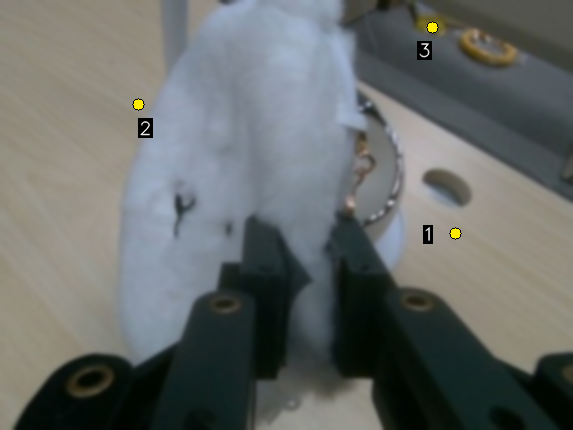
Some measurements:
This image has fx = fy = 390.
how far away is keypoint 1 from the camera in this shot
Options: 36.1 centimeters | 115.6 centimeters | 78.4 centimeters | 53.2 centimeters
36.1 centimeters

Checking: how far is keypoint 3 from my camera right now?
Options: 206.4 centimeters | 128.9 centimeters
206.4 centimeters

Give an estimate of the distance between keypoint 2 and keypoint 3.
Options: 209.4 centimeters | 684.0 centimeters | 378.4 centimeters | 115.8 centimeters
209.4 centimeters

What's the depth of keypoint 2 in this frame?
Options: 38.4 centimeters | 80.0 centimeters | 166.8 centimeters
38.4 centimeters

